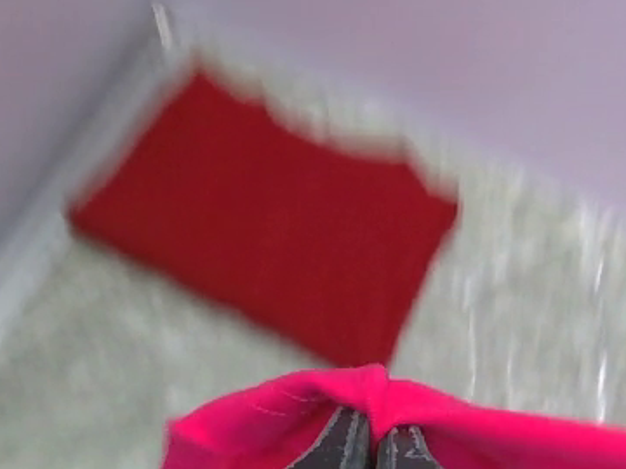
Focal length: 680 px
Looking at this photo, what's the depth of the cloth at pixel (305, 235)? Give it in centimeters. Approximately 56.0 cm.
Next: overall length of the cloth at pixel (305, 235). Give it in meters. around 0.257 m
